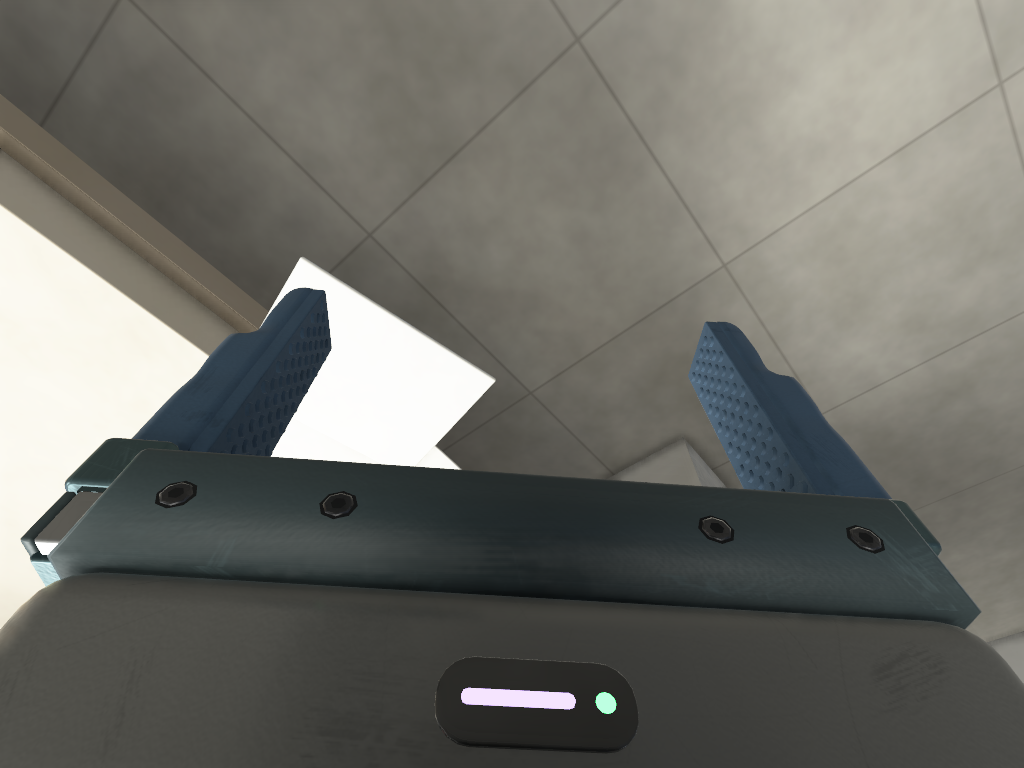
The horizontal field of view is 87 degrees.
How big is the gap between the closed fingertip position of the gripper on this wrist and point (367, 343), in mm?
399

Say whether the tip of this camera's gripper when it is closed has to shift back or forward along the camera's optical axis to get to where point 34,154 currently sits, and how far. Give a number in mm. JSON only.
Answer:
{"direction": "forward", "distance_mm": 335}

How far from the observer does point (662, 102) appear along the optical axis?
109.4cm

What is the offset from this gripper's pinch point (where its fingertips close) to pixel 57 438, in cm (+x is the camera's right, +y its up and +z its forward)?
(-52.6, -7.8, 45.9)

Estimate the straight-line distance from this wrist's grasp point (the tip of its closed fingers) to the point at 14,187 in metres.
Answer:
0.574

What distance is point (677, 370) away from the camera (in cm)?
147.7

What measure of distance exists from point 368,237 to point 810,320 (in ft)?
3.690

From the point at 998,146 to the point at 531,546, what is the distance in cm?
157.1

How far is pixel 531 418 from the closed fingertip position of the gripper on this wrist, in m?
1.423

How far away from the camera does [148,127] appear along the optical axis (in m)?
1.129

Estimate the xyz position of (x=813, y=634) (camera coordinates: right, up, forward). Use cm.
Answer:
(3.4, -2.8, 6.0)

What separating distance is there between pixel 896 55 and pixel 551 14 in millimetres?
674

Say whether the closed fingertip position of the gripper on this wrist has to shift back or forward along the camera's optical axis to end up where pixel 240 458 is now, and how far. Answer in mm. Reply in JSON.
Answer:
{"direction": "back", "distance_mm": 87}

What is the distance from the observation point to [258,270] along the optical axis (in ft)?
4.314

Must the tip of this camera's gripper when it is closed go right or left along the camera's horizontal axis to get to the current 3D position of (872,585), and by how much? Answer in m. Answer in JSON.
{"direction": "right", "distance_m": 0.044}

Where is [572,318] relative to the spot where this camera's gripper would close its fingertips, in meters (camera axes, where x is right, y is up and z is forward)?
(0.155, 0.154, 1.222)

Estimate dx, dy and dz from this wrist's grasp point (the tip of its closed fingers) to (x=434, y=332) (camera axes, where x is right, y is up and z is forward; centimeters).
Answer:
(-20.4, 12.0, 125.0)

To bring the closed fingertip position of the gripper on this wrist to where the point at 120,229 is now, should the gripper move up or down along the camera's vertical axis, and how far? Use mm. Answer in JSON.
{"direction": "up", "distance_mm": 140}

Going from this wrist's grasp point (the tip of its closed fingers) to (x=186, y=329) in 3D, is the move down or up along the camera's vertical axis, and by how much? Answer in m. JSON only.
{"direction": "up", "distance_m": 0.041}

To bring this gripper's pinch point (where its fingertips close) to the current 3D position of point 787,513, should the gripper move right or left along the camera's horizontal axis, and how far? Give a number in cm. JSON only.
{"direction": "right", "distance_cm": 3.8}
